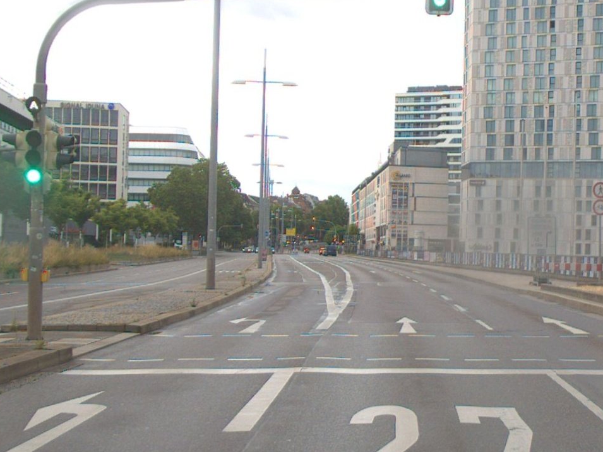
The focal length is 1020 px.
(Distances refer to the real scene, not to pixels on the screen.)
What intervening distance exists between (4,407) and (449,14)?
9336mm

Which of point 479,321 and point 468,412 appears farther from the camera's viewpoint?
point 479,321

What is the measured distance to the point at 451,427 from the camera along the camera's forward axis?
28.8 ft

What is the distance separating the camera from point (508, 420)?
908 centimetres

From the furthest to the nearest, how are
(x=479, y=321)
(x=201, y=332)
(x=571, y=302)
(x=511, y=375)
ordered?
(x=571, y=302)
(x=479, y=321)
(x=201, y=332)
(x=511, y=375)

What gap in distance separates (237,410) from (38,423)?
1811 mm

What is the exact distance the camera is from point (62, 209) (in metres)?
69.2

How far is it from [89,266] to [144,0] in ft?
178

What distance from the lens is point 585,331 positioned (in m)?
19.0

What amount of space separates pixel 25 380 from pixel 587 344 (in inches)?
335

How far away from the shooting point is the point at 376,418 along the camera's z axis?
9.43 m

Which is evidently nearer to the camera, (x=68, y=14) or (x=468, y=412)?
(x=468, y=412)

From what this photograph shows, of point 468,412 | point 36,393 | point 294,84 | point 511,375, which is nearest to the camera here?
point 468,412

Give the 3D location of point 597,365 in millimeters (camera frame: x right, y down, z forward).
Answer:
(3972, 1795, 13361)

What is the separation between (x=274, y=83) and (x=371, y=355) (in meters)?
58.2

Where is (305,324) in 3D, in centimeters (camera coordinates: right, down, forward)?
(9, 195, 2126)

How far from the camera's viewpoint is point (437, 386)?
11.3 m

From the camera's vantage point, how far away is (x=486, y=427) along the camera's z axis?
348 inches

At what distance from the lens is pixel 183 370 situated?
13524 millimetres

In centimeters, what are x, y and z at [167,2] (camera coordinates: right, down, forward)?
(-214, -343, 1689)

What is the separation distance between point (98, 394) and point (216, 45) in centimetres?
2558

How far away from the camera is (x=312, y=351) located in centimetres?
1529

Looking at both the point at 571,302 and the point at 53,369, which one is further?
the point at 571,302
